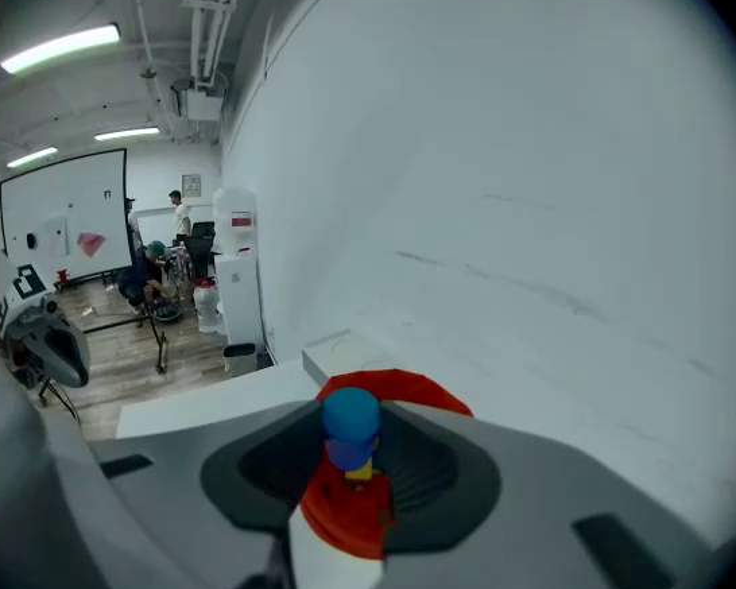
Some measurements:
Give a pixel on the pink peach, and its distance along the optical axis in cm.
Not in this picture.
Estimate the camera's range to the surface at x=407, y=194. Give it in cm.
Approximately 33.4 cm.
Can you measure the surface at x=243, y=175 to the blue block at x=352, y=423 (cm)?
Approximately 199.5 cm.
